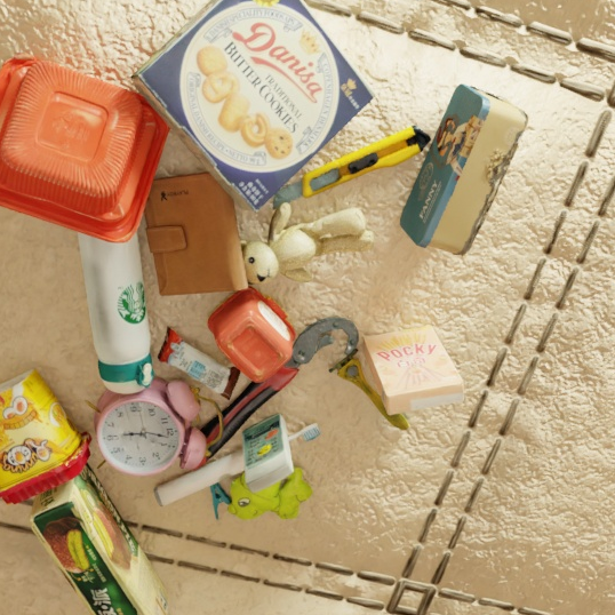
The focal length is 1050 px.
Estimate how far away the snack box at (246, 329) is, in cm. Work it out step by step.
Edge pixels: (223, 300), (282, 367)
Actual size parallel to the image plane ≈ 10.1 cm
Size in pixels = √((282 − 223)² + (367 − 300)²) = 89 px
Depth = focal length × actual size ÷ size in pixels = 1050 × 10.1 ÷ 89 = 119.2 cm
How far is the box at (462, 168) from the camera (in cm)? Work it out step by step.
Edge pixels: (495, 96), (424, 247)
Actual size parallel to the image plane ≈ 17.9 cm
Size in pixels = √((495 − 424)² + (247 − 96)²) = 167 px
Depth = focal length × actual size ÷ size in pixels = 1050 × 17.9 ÷ 167 = 112.5 cm
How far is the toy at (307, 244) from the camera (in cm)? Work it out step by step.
Edge pixels: (241, 245), (373, 238)
Actual size parallel to the image plane ≈ 14.7 cm
Size in pixels = √((373 − 241)² + (245 − 238)²) = 132 px
Depth = focal length × actual size ÷ size in pixels = 1050 × 14.7 ÷ 132 = 116.9 cm
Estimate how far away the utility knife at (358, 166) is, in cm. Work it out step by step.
Edge pixels: (272, 202), (428, 134)
Actual size parallel to the image plane ≈ 18.7 cm
Size in pixels = √((428 − 272)² + (202 − 134)²) = 170 px
Depth = focal length × actual size ÷ size in pixels = 1050 × 18.7 ÷ 170 = 115.5 cm
